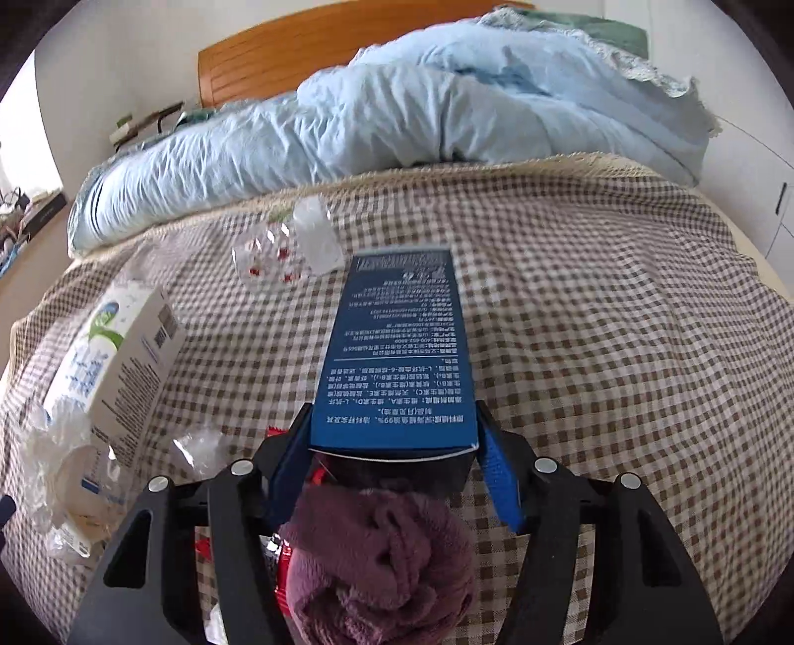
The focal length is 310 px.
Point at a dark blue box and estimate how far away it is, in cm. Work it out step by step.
Location: (397, 348)
Edges: (323, 363), (467, 349)
Size in pixels = sqrt((467 - 323)^2 + (363 - 349)^2) = 145 px
Actual size ≈ 5.7 cm
Distance = focal length * actual size / size in pixels = 310 * 5.7 / 145 = 12.2 cm
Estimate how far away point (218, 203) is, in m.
0.40
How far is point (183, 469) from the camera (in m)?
0.16
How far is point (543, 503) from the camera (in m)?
0.06
